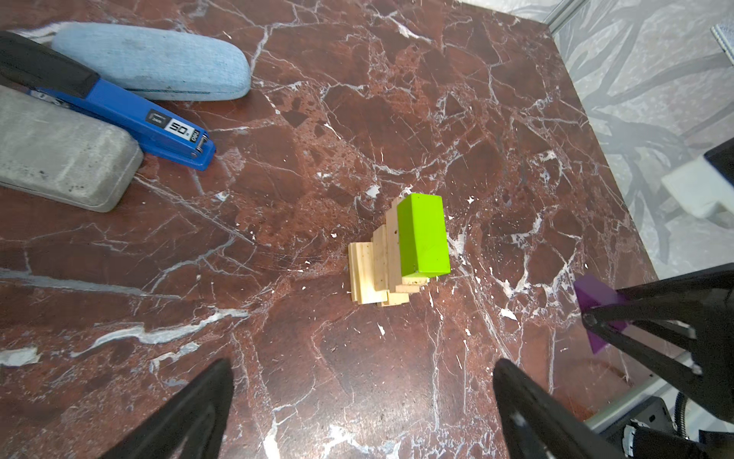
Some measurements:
The z-distance from the camera to point column 103, row 310 is 22 cm.
The depth of point column 387, row 332 is 29 cm.
By my estimate, point column 526, row 131 is 48 cm from the camera.
Relative to the camera, point column 431, row 176 sits at a depth of 38 cm.
Point column 434, row 188 is more remote from the camera than point column 297, row 192 by 7 cm.
The camera sees point column 148, row 137 at a depth of 24 cm.
